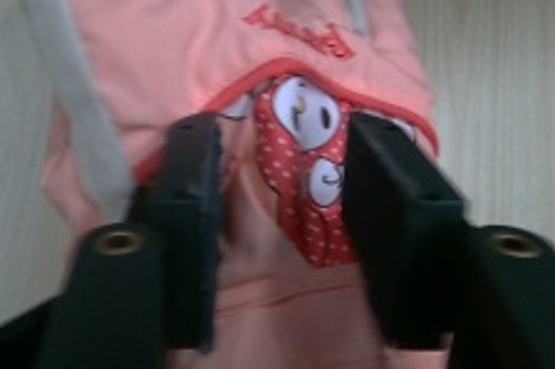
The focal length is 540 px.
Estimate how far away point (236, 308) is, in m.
0.10
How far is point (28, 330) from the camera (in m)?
0.07
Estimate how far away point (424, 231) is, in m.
0.07
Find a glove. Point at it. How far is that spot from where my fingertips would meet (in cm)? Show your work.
Where the fingertips would meet: at (281, 159), depth ≈ 11.4 cm
Glove: at (196, 16), depth ≈ 11.0 cm
Forward = object depth - fingertip depth = 11.0 - 11.4 = -0.4 cm
Right of the fingertips ≈ -1.7 cm
Down from the fingertips ≈ -3.0 cm
Total distance = sqrt(forward^2 + right^2 + down^2) = sqrt((-0.4)^2 + (-1.7)^2 + (-3.0)^2) = 3.5 cm
